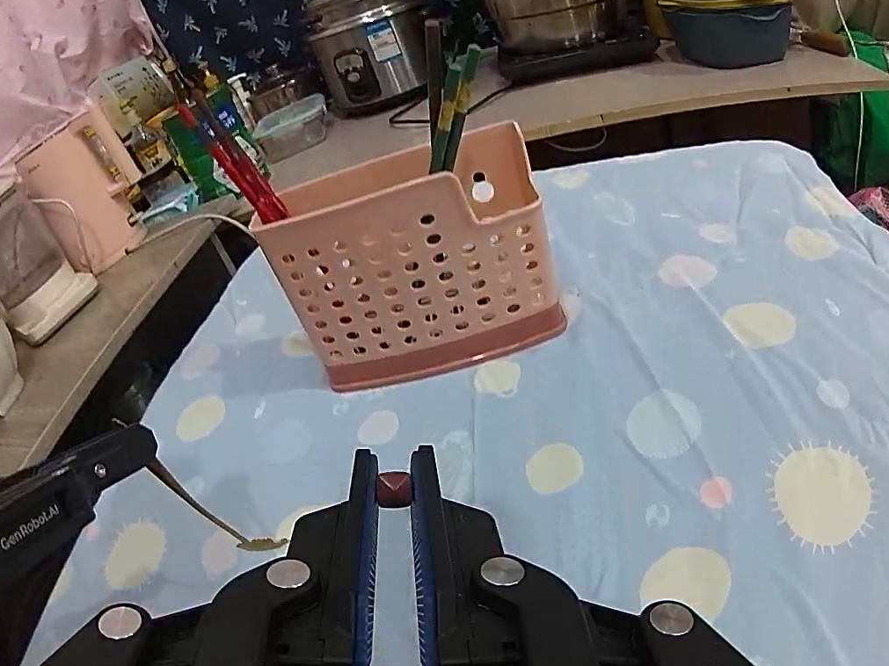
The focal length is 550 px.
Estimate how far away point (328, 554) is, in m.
0.086
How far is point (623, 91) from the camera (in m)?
0.686
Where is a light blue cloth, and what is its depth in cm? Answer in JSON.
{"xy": [756, 430], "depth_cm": 26.0}
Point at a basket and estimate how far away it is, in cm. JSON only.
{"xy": [404, 271], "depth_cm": 35.1}
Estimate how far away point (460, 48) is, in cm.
116.8
